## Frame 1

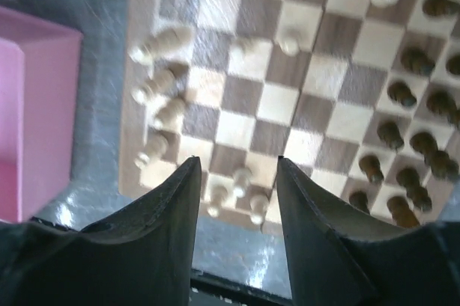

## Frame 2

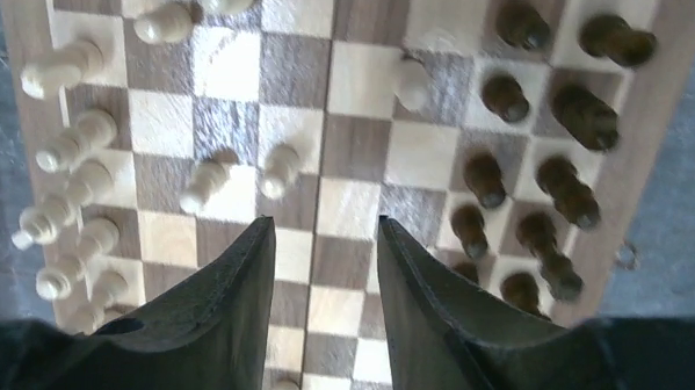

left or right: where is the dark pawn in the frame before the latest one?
right
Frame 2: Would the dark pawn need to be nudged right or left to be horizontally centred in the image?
left
